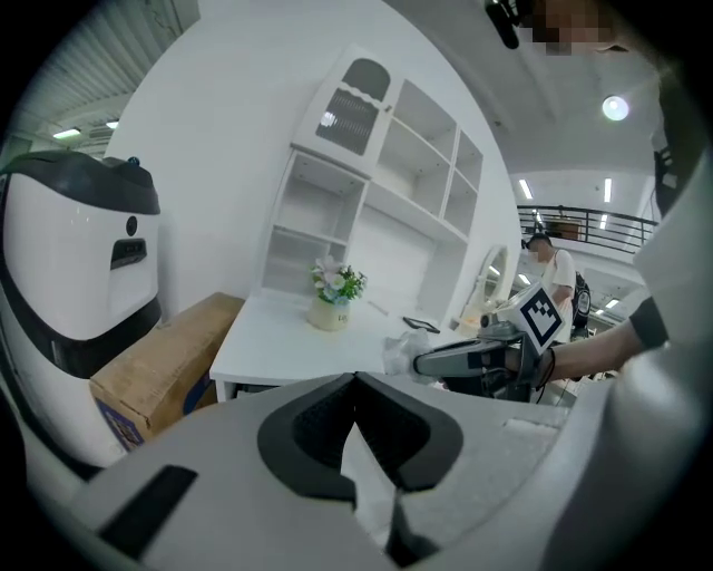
### depth from camera for point (370, 291)
A. 200 millimetres
B. 965 millimetres
C. 439 millimetres
B

### When you look at this picture and think about how far things are from the camera, which would you say is nearer, point (318, 261) or point (241, 392)?
A. point (241, 392)
B. point (318, 261)
A

### please estimate depth for point (301, 207)
A. 1166 millimetres
B. 710 millimetres
B

### Now determine: point (324, 347) or point (410, 312), which is farther from the camera?
A. point (324, 347)
B. point (410, 312)
B

### Tell me how far into the scene point (335, 135) sits, measured from the camera.
A. 673 millimetres
B. 210 millimetres
C. 456 millimetres
D. 309 millimetres
C

